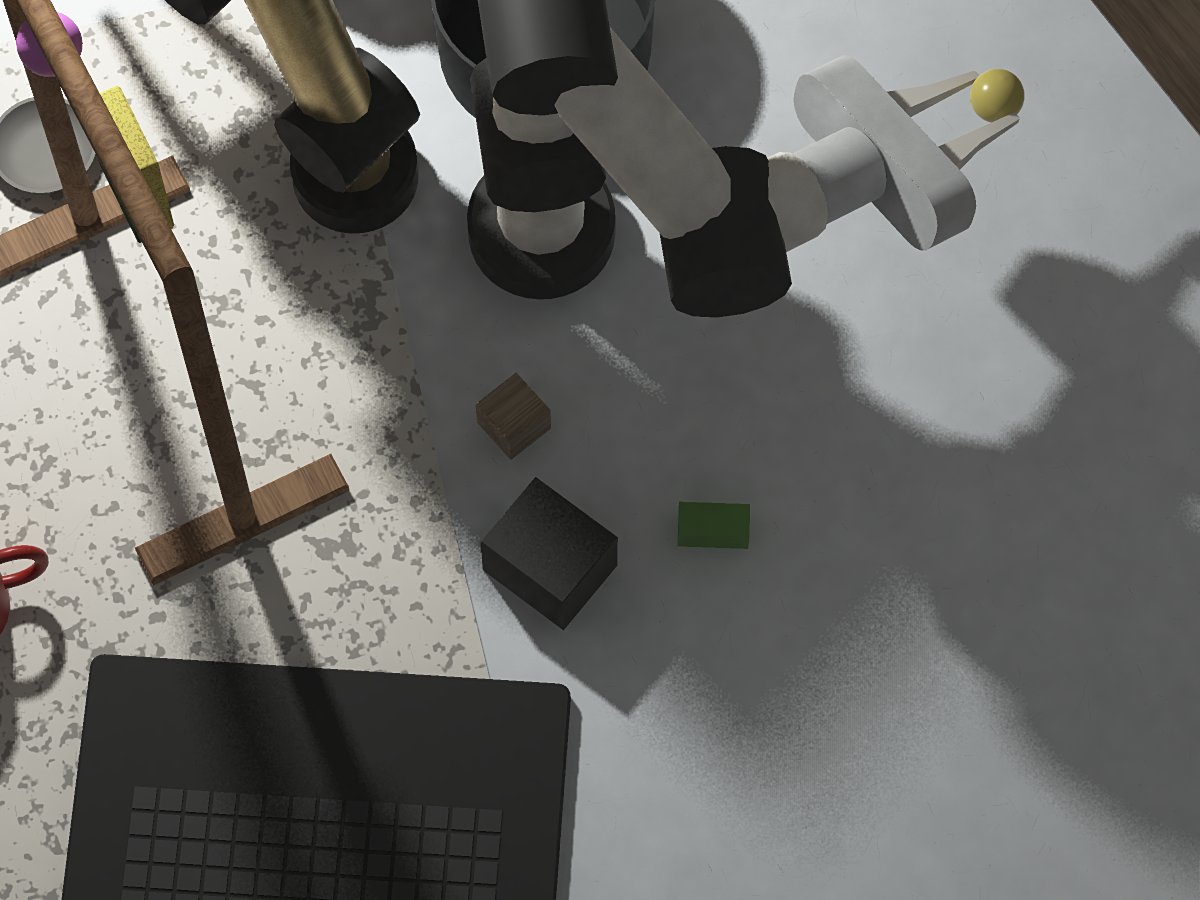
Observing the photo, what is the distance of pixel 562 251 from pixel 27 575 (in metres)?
0.463

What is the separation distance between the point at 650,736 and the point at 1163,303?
516 millimetres

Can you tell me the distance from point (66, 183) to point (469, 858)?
1.909 ft

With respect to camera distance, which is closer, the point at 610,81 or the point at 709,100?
the point at 610,81

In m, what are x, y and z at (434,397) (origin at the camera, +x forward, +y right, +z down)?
(2.785, -0.124, -0.039)

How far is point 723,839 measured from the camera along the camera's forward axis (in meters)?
2.662

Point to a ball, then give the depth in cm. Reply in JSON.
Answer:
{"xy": [996, 94], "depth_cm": 270.4}

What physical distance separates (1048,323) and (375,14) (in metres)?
0.575

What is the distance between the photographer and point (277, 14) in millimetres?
2616

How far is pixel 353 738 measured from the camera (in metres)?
2.675

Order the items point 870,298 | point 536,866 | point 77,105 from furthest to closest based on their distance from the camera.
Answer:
point 870,298 → point 536,866 → point 77,105

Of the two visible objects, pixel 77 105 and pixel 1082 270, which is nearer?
pixel 77 105

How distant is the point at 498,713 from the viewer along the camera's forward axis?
2.682 m

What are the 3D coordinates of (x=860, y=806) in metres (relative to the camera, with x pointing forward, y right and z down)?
(2.671, 0.187, 0.255)

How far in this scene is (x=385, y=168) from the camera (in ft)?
9.201

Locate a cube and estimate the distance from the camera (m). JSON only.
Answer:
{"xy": [513, 416], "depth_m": 2.737}

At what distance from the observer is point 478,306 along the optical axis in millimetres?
2811

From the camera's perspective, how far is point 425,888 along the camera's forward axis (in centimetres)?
263.4

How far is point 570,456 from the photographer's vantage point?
2767 millimetres
